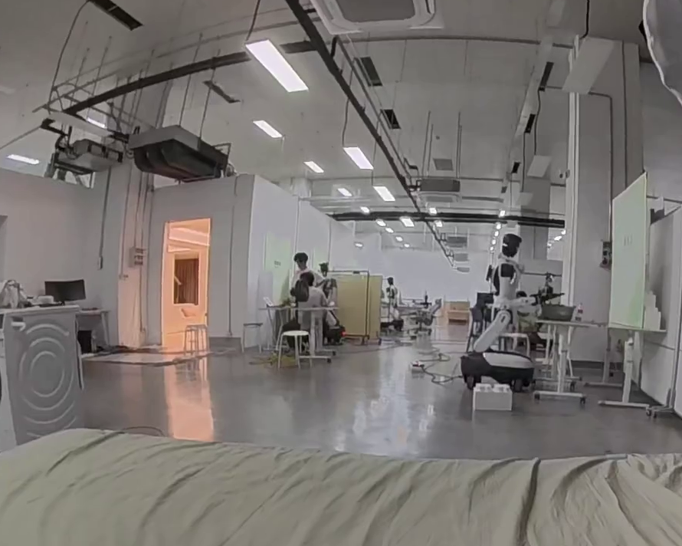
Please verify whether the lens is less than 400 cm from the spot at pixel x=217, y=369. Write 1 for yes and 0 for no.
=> 0
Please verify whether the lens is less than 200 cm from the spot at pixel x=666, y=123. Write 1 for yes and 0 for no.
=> 0
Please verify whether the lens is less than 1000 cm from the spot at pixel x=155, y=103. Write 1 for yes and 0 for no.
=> 1
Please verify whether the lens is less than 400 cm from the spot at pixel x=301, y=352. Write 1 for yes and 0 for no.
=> 0
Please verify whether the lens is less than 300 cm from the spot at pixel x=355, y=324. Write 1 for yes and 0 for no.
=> 0
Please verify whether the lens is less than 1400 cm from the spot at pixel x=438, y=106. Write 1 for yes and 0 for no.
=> 1
